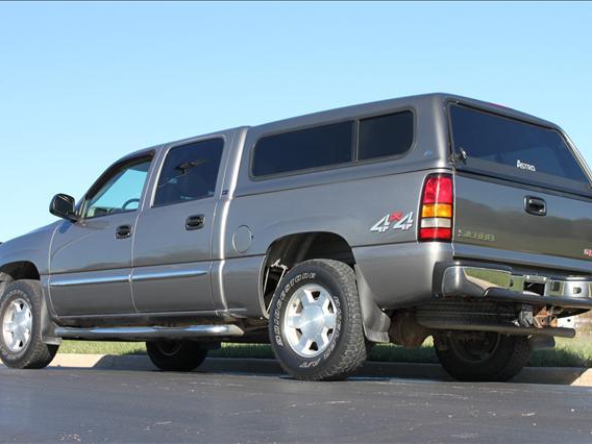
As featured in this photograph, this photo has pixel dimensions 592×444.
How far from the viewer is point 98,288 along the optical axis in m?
8.91

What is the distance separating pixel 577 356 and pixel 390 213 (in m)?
3.19

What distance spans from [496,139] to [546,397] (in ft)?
7.46

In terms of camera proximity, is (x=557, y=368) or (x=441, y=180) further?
(x=557, y=368)

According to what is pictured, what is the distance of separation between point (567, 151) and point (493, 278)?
73.9 inches

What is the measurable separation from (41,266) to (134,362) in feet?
8.66

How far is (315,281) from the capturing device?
23.1 feet

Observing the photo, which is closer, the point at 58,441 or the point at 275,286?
the point at 58,441

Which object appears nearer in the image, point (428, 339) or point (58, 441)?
point (58, 441)

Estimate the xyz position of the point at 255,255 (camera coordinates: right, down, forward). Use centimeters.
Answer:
(-33, 28, 754)

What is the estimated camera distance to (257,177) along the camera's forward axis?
25.5ft

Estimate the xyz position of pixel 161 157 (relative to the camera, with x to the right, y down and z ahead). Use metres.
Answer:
(-1.29, -0.61, 8.85)

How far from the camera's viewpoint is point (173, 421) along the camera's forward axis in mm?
4919

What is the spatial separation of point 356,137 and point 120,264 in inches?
112

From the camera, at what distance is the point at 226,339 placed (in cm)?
843

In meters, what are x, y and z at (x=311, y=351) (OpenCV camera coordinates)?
(0.11, 0.98, 6.99)

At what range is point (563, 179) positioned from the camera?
7.34 m

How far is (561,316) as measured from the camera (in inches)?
294

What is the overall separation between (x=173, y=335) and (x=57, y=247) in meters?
2.04

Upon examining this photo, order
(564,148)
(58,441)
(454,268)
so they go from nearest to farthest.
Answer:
(58,441) < (454,268) < (564,148)

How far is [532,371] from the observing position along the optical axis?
815 centimetres

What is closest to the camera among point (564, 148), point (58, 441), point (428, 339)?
point (58, 441)

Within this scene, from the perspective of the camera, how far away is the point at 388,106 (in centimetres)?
702
